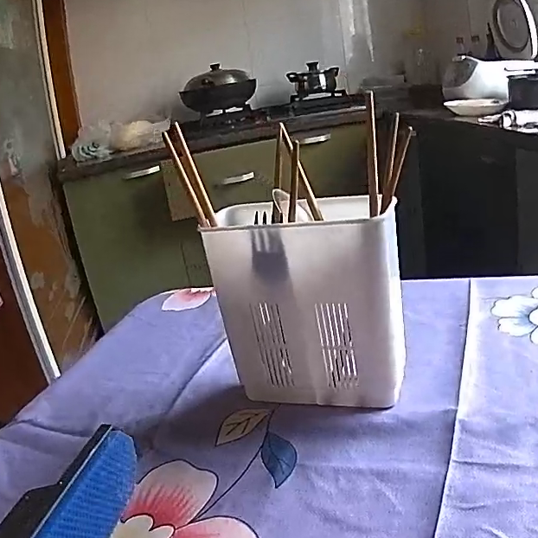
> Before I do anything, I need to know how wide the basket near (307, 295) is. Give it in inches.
5.6 inches
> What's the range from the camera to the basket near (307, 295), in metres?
0.388 metres
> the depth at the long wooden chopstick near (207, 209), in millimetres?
393 millimetres
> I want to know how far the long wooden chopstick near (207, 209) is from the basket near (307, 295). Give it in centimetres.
10.1 centimetres
